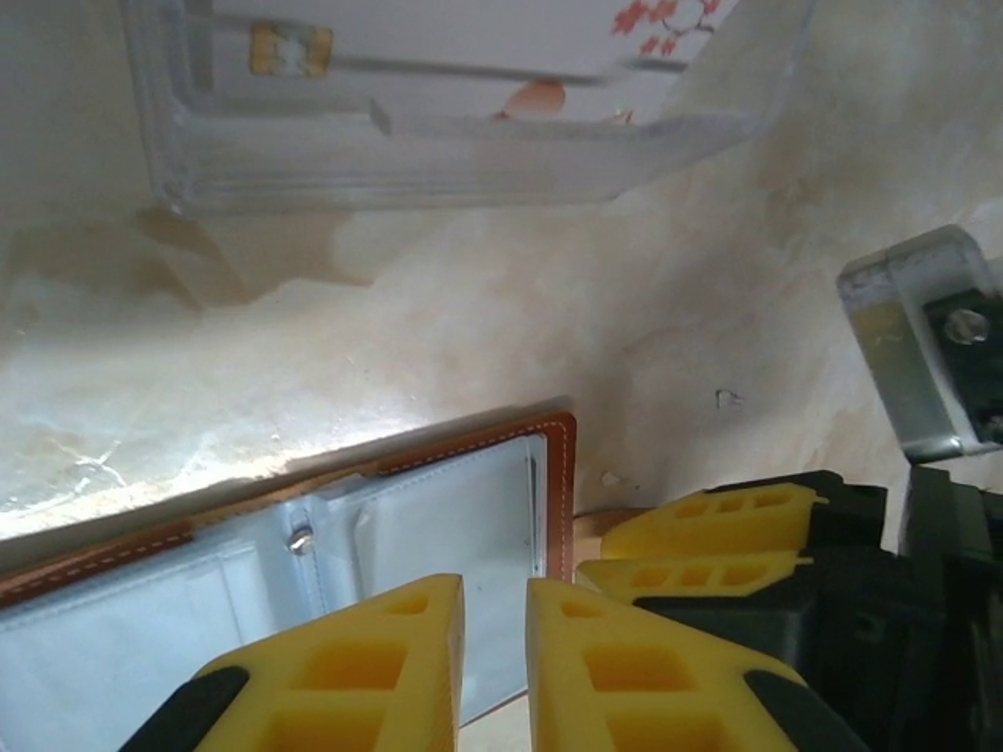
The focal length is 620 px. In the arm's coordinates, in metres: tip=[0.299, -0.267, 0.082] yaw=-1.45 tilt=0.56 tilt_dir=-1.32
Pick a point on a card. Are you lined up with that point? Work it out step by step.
Card: at (456, 38)
Where the gripper would land: (348, 435)
Error right in the picture: about 0.012 m
Error up in the picture: about 0.080 m
Picture right, in the arm's axes = (cos(yaw), sin(yaw)) = (cos(-1.45), sin(-1.45)) = (0.121, -0.993)
Picture up, in the arm's axes = (-sin(yaw), cos(yaw)) = (0.993, 0.121)
Move = error right * picture right + error up * picture up = 0.012 * (0.121, -0.993) + 0.080 * (0.993, 0.121) = (0.081, -0.002) m
Goal = tip + move = (0.299, -0.267) + (0.081, -0.002) = (0.380, -0.269) m
Distance to move = sqrt(0.081^2 + (-0.002)^2) = 0.081 m
Lined up (within 0.02 m)? 0.081 >= 0.02, so no
